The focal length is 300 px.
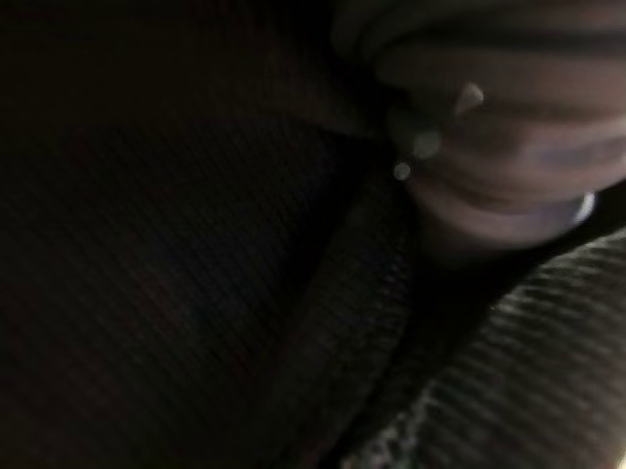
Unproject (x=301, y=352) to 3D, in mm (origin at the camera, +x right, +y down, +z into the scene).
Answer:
(-4, 27, 81)

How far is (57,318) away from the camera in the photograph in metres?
0.078

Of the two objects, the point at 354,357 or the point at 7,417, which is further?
the point at 354,357

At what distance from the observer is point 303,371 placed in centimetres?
8.2

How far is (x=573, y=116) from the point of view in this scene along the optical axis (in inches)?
2.95

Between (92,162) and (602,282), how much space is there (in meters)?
0.121

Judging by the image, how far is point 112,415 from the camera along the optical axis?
0.262 ft

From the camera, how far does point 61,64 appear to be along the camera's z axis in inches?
2.70

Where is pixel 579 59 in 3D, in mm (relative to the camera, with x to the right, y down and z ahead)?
(58, -43, 67)

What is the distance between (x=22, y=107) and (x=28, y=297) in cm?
4.0

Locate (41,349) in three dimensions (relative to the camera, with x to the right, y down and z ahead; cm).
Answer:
(-6.6, 2.4, 7.3)

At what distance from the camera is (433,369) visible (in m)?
0.093

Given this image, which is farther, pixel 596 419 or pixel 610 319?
pixel 610 319

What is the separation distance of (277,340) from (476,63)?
0.087m

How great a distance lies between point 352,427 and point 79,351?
0.253 ft

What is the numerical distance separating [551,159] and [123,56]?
0.378 ft

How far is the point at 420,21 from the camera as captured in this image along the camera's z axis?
0.238ft

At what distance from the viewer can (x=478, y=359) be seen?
67mm

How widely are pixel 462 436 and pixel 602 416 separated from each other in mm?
25

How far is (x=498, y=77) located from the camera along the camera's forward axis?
0.248 ft

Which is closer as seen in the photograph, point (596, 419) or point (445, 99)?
point (596, 419)
